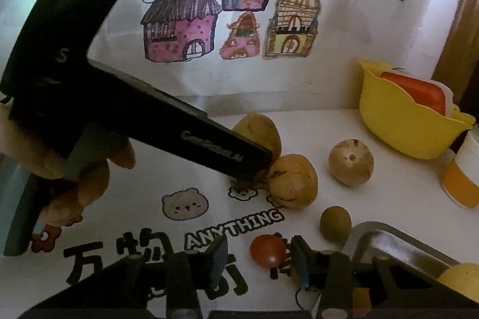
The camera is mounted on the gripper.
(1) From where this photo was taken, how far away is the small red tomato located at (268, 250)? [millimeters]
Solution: That's 169 mm.
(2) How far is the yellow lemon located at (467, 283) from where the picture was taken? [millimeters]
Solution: 128 mm, roughly.
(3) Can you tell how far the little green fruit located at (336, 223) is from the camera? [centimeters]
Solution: The depth is 19.7 cm.
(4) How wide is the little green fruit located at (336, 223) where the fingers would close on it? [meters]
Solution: Looks like 0.027 m.
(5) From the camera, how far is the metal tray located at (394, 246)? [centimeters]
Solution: Somewhere near 20.4 cm.
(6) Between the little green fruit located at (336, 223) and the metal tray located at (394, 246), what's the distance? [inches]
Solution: approx 2.6 in
